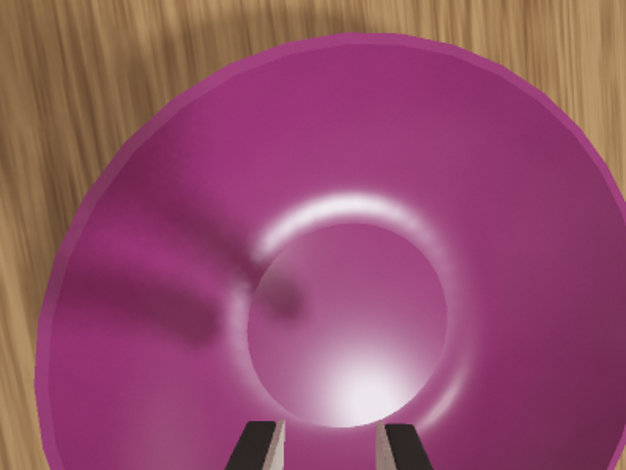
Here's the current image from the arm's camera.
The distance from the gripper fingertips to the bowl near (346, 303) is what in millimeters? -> 58 mm.
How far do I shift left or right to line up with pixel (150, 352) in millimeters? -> 56 mm to the left.
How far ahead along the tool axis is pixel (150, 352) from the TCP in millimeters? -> 19 mm.
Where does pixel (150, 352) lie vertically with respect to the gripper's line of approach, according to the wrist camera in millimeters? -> 20 mm up.
